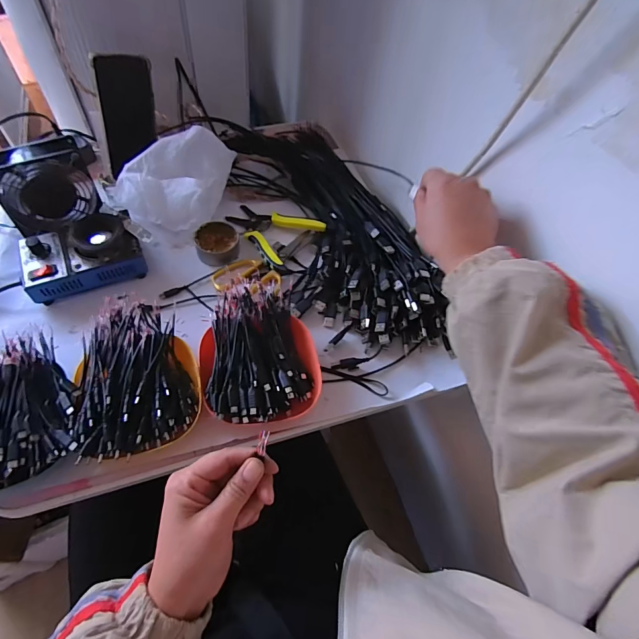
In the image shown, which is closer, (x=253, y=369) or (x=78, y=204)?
(x=253, y=369)

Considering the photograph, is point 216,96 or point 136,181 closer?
point 136,181

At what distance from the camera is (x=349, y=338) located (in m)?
0.509

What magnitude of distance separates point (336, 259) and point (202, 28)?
17.15 inches

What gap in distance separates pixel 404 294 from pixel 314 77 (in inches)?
22.39

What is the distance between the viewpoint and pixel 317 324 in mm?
523

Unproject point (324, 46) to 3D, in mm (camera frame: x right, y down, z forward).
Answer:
(4, -500, 754)

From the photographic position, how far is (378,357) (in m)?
0.500

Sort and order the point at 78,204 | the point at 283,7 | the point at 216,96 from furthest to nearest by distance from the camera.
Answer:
the point at 283,7 > the point at 216,96 > the point at 78,204

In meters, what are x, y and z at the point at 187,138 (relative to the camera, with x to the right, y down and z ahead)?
(-0.192, -0.257, 0.558)

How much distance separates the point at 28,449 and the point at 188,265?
0.309 meters

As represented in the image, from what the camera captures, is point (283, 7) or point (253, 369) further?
point (283, 7)

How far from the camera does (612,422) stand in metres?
0.295

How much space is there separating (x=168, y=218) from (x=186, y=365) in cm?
25.2

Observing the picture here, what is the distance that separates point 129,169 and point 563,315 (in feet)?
1.901

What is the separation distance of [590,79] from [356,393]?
35.0cm

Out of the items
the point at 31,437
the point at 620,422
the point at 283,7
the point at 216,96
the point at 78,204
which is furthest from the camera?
the point at 283,7

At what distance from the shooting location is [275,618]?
37.0cm

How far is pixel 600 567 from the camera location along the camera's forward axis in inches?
9.58

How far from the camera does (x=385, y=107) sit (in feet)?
2.059

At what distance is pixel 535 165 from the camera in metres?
0.392

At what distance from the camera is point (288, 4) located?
85.7cm

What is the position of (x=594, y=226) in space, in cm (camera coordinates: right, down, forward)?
(22.6, -7.5, 35.1)
